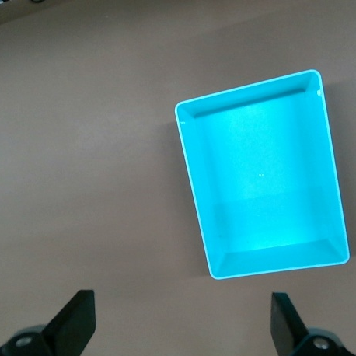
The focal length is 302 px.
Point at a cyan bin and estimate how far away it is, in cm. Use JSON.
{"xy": [266, 179], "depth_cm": 61.4}
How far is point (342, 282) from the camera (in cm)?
61.6
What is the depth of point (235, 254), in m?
0.633
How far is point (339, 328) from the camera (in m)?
0.631
